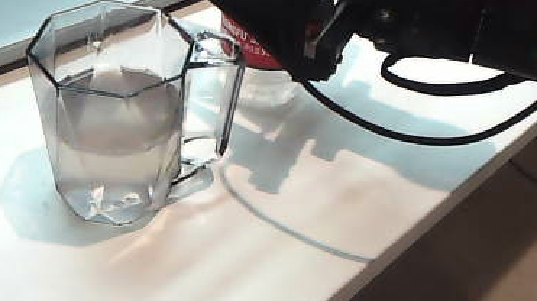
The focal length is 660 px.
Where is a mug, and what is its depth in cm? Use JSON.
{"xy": [129, 112], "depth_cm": 30.2}
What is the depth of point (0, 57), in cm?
44.2
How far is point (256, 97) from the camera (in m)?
0.451
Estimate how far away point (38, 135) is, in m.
0.408
